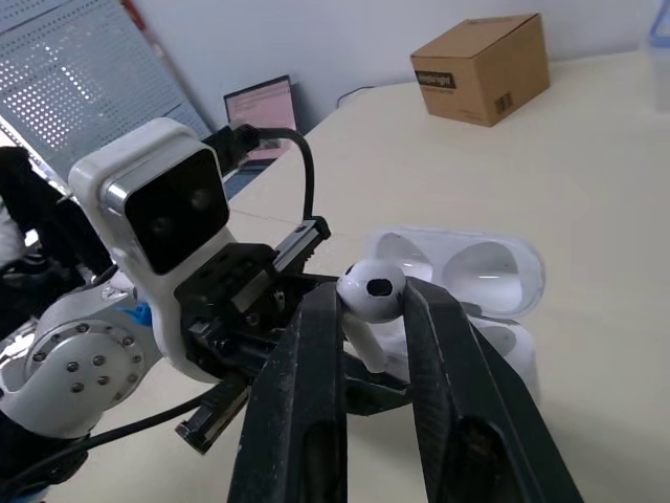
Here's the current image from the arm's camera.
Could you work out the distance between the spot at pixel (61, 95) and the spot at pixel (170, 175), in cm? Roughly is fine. ~145 cm
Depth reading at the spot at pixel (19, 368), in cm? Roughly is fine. ~20 cm
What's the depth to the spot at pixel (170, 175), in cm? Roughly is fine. ~15 cm
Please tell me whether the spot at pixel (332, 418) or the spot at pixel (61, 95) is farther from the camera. the spot at pixel (61, 95)
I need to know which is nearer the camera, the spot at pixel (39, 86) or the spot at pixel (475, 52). the spot at pixel (475, 52)
